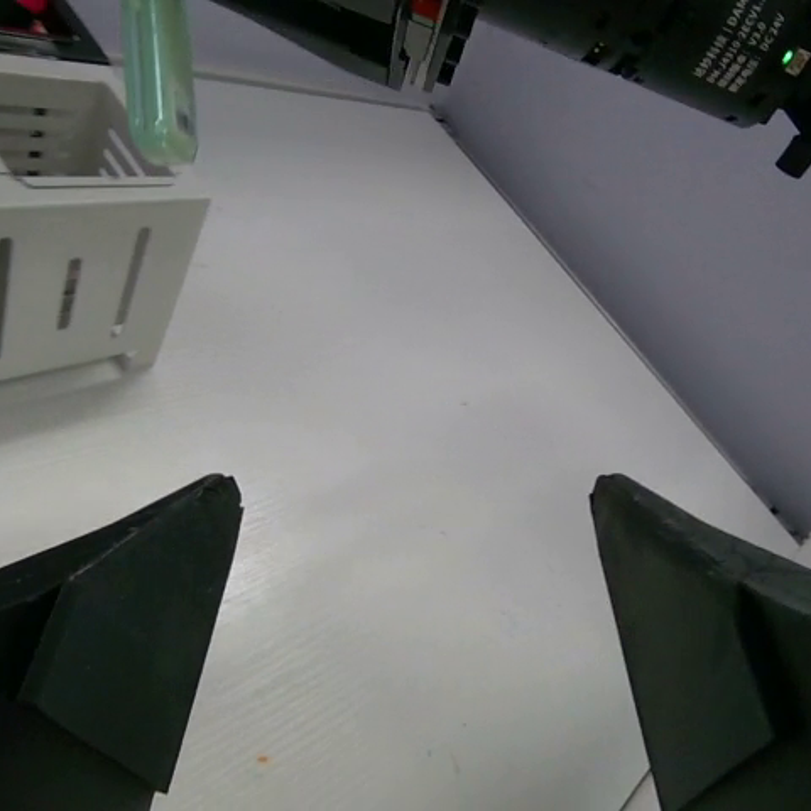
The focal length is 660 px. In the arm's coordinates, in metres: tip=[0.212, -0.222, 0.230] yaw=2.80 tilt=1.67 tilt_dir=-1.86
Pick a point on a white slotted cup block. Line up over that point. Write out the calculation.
White slotted cup block: pixel (44, 244)
Where the gripper would land: (175, 769)
Gap right in the picture ≈ -0.128 m
Gap up in the picture ≈ 0.159 m
Picture right, in the arm's axes = (cos(yaw), sin(yaw)) = (cos(2.80), sin(2.80)) = (-0.942, 0.335)
Picture up, in the arm's axes = (-sin(yaw), cos(yaw)) = (-0.335, -0.942)
Move = gap right × picture right + gap up × picture up = -0.128 × (-0.942, 0.335) + 0.159 × (-0.335, -0.942) = (0.067, -0.193) m
Goal = tip + move = (0.212, -0.222) + (0.067, -0.193) = (0.279, -0.415) m
Length of the move = √(0.067² + (-0.193)²) = 0.204 m
Already lined up (within 0.02 m)? 0.204 ≥ 0.02, so no
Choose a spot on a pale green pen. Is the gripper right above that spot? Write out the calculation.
Pale green pen: pixel (159, 92)
Where the gripper would land: (175, 769)
Gap right in the picture ≈ -0.096 m
Gap up in the picture ≈ 0.143 m
Picture right, in the arm's axes = (cos(yaw), sin(yaw)) = (cos(2.80), sin(2.80)) = (-0.942, 0.335)
Picture up, in the arm's axes = (-sin(yaw), cos(yaw)) = (-0.335, -0.942)
Move = gap right × picture right + gap up × picture up = -0.096 × (-0.942, 0.335) + 0.143 × (-0.335, -0.942) = (0.043, -0.167) m
Goal = tip + move = (0.212, -0.222) + (0.043, -0.167) = (0.255, -0.389) m
Length of the move = √(0.043² + (-0.167)²) = 0.172 m
Lined up (within 0.02 m)? 0.172 ≥ 0.02, so no
